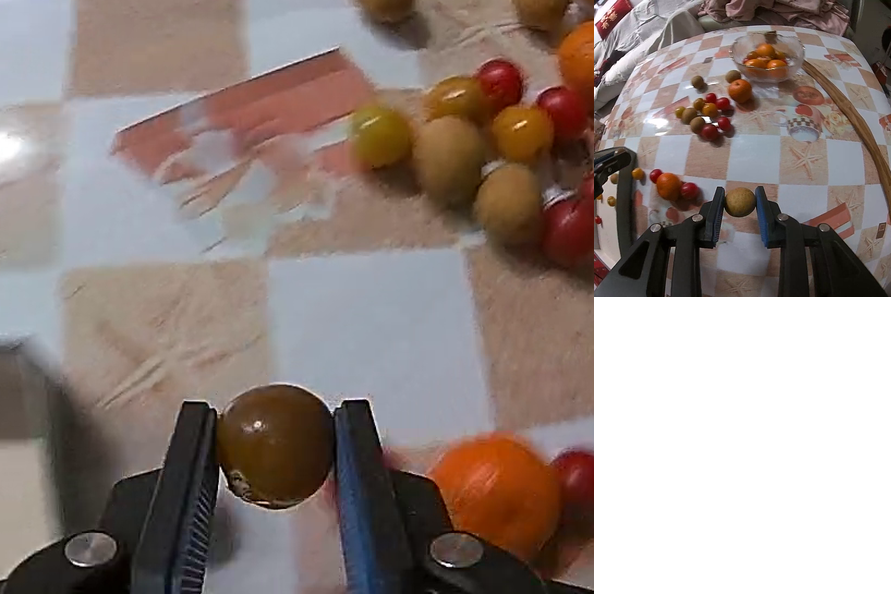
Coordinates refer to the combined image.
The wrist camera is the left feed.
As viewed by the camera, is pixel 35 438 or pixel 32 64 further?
pixel 32 64

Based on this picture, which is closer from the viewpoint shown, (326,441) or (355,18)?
(326,441)

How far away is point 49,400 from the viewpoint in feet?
0.55

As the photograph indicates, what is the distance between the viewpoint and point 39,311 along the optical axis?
0.20 metres

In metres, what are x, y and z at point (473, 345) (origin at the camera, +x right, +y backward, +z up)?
(0.056, -0.208, -0.016)

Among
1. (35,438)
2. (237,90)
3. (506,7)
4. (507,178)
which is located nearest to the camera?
(35,438)

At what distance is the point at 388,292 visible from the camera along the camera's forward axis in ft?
0.69

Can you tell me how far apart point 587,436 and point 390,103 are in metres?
0.13

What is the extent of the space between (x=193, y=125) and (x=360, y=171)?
5.9 centimetres

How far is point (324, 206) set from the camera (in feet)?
0.71

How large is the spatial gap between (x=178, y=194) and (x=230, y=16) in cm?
7.9

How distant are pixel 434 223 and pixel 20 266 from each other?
135 millimetres

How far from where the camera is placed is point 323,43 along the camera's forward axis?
0.786 feet

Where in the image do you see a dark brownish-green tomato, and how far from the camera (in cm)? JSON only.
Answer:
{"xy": [273, 444], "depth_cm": 11.3}

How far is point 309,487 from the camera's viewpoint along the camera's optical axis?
11.7 cm

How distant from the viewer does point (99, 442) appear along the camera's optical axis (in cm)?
18.6

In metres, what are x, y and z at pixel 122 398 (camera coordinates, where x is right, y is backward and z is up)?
(-0.051, -0.191, -0.030)

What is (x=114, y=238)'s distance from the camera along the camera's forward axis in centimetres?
20.6
